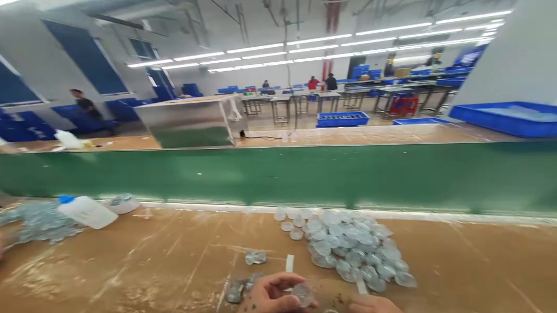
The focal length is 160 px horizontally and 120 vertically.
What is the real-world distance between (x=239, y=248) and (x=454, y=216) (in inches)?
25.31

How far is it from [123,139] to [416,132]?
250.6 cm

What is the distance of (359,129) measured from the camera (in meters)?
1.262

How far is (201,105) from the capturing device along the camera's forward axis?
100.9 centimetres

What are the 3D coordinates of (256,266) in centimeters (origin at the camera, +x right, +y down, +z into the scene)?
(-5.4, 36.0, 37.9)

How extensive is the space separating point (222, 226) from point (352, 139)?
1.016 metres

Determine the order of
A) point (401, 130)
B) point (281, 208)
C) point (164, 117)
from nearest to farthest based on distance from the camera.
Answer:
point (281, 208) < point (164, 117) < point (401, 130)

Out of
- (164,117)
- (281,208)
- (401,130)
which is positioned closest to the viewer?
(281,208)

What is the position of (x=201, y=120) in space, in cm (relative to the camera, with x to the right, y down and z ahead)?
(-50.5, -31.1, 105.6)

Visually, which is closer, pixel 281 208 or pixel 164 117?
pixel 281 208

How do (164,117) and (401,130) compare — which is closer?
(164,117)

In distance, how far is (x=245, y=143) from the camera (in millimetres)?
1184

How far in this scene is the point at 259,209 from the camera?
0.549 m

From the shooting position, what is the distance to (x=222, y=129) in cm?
107.7

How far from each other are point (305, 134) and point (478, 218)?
91.2 centimetres

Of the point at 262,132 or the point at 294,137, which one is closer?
the point at 294,137

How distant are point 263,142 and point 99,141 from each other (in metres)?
1.698

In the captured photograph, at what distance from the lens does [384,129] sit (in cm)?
122.9

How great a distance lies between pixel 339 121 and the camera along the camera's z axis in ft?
7.075

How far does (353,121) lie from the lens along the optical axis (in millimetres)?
2202

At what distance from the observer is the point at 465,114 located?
1258 millimetres

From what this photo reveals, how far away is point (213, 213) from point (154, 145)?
1309 millimetres

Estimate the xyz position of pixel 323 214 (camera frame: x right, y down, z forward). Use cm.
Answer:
(13.9, 24.1, 49.9)
